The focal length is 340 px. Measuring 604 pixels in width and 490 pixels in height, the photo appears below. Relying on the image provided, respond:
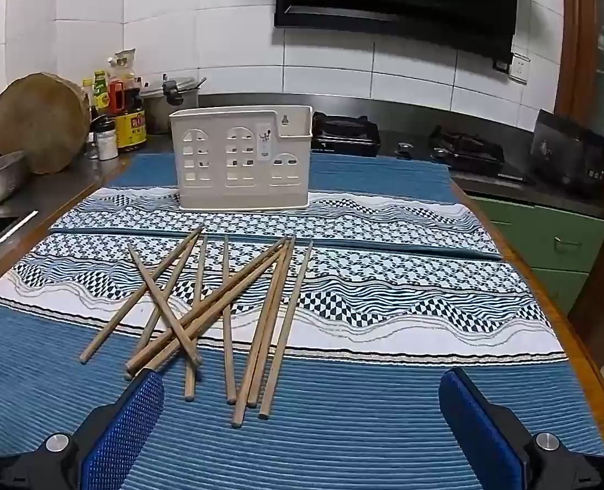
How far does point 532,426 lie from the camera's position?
19.2cm

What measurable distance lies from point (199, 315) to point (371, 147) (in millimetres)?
813

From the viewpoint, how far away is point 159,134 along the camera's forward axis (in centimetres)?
106.7

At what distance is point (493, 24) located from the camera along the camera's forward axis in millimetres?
928

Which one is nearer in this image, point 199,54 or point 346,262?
point 346,262

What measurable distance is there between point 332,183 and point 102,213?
0.392m

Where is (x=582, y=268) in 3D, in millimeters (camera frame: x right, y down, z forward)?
(994, 54, 900)

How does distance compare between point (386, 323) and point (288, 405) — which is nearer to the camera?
point (288, 405)

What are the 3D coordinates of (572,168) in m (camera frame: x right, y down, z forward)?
(0.876, -0.274, 0.829)

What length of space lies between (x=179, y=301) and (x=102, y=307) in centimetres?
8.4

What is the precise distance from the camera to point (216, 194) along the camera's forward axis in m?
0.472

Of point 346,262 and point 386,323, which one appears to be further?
point 346,262

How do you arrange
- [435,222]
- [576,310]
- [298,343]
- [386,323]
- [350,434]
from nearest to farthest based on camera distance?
[350,434] → [298,343] → [386,323] → [435,222] → [576,310]

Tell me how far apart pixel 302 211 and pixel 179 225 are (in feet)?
0.571

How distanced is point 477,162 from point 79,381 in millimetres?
1096

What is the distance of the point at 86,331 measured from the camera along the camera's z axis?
10.54 inches

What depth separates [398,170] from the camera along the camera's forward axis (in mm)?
640

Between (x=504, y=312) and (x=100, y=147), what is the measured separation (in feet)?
3.312

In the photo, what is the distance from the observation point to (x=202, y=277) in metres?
0.341

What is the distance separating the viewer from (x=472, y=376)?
0.241 metres

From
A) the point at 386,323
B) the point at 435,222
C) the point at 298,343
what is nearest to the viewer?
the point at 298,343

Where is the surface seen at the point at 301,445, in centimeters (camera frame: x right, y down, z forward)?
(0.0, 13.0, 19.4)

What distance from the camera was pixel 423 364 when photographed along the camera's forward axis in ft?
0.840
